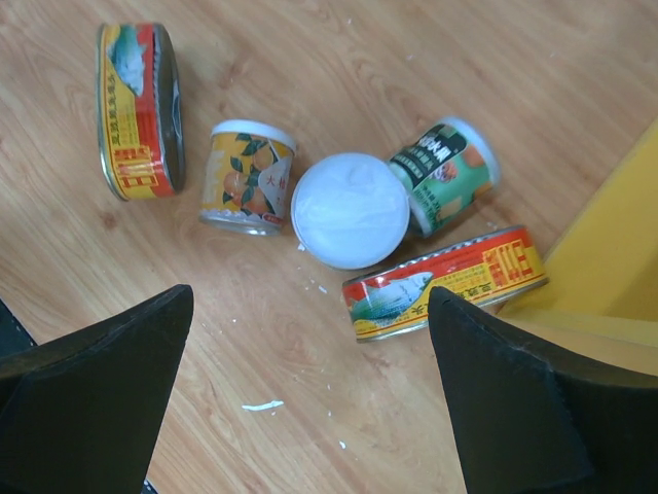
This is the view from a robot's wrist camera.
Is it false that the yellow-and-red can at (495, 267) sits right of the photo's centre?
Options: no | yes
no
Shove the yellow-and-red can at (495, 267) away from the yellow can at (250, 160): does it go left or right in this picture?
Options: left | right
right
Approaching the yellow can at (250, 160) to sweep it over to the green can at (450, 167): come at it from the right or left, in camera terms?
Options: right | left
left
